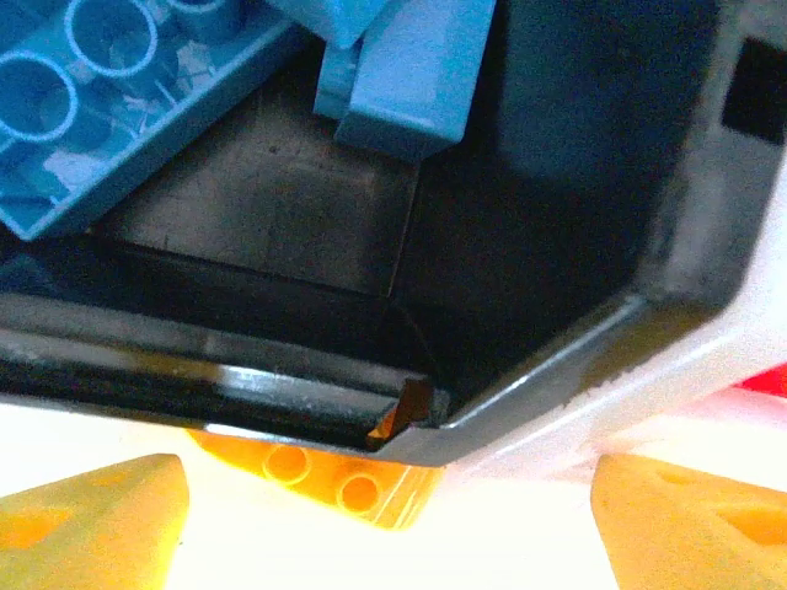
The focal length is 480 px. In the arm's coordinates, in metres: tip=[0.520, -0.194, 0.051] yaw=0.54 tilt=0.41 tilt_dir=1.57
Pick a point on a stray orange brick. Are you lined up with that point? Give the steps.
Stray orange brick: pixel (333, 477)
Where the gripper would land: (365, 427)
Gap right in the image ≈ -0.009 m
Gap up in the image ≈ -0.007 m
Image right, in the arm's axes = (cos(yaw), sin(yaw)) = (cos(0.54), sin(0.54)) = (0.858, 0.514)
Image up, in the arm's axes = (-sin(yaw), cos(yaw)) = (-0.514, 0.858)
Move = gap right * image right + gap up * image up = -0.009 * (0.858, 0.514) + (-0.007) * (-0.514, 0.858) = (-0.004, -0.011) m
Goal = tip + move = (0.520, -0.194) + (-0.004, -0.011) = (0.516, -0.205) m
Length of the move = sqrt((-0.004)^2 + (-0.011)^2) = 0.012 m
Lined up (within 0.02 m)? 0.012 < 0.02, so yes
